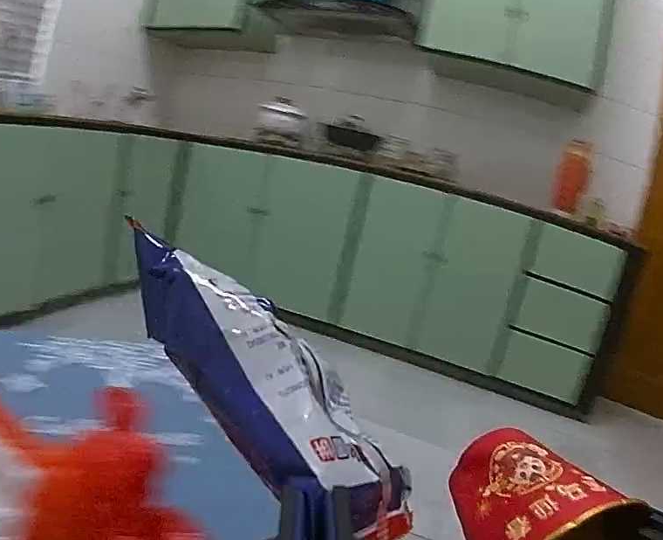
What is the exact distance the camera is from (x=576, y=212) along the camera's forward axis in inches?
85.11

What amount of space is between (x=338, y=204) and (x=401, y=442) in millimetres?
1151

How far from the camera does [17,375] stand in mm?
419

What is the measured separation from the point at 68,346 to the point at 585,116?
8.644ft

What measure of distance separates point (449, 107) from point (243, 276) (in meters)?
1.358

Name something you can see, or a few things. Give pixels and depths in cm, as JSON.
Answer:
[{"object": "blue table", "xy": [100, 360], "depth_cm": 49.0}]

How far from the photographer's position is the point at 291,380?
0.142 metres

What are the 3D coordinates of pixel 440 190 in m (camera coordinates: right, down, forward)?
(0.449, -0.341, 2.200)

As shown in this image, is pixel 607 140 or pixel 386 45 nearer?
pixel 607 140

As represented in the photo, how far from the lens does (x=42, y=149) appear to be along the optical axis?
1.761 metres

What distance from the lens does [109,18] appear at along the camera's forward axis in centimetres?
250.0

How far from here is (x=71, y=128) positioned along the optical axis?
1.869 m

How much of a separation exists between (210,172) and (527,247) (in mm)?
1504

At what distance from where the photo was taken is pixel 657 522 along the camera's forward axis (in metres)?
0.174

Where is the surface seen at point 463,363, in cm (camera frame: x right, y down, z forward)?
(56.9, 38.9, 223.2)

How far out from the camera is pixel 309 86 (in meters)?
2.917

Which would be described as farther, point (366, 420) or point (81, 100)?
point (81, 100)

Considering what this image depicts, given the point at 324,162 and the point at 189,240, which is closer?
the point at 324,162
